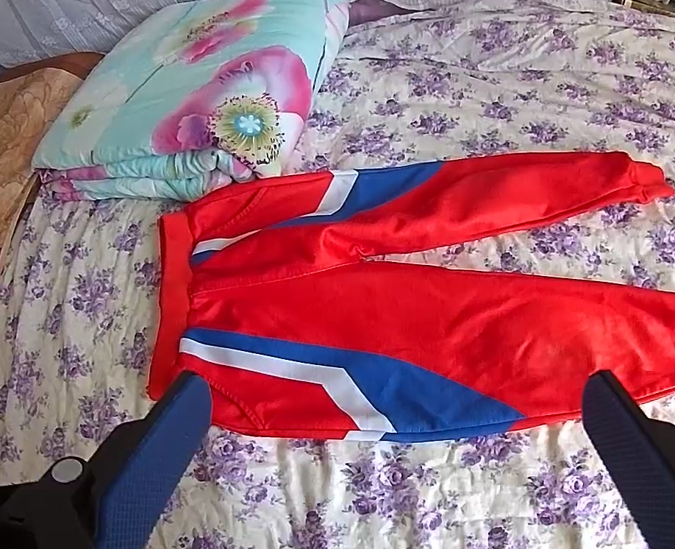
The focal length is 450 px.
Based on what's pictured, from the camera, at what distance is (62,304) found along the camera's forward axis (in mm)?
511

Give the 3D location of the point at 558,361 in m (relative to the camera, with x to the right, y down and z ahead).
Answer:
(0.205, 0.085, 0.385)

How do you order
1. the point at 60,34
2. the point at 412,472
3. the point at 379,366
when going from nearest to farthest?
1. the point at 412,472
2. the point at 379,366
3. the point at 60,34

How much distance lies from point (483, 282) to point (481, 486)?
0.205 meters

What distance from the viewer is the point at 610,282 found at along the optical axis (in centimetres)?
41.4

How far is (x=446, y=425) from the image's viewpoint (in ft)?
1.238

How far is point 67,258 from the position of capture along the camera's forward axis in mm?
555

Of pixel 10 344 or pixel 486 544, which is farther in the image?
pixel 10 344

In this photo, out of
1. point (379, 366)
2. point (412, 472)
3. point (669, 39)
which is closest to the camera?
point (412, 472)

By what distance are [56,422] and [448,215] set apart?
0.502m

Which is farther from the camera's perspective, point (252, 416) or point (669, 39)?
point (669, 39)

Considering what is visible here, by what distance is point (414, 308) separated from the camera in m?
0.448

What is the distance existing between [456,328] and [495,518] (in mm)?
187

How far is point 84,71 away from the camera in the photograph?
0.765 metres

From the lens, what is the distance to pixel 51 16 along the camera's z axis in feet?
2.358

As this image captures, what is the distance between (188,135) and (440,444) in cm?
43.0

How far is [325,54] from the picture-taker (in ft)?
2.057

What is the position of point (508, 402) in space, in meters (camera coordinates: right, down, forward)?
(0.151, 0.117, 0.376)

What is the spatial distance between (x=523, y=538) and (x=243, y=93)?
559mm

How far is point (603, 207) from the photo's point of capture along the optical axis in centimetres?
47.5

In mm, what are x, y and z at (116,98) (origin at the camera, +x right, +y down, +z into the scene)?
(-340, -254, 587)

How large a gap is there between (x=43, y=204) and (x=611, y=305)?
80.7 centimetres
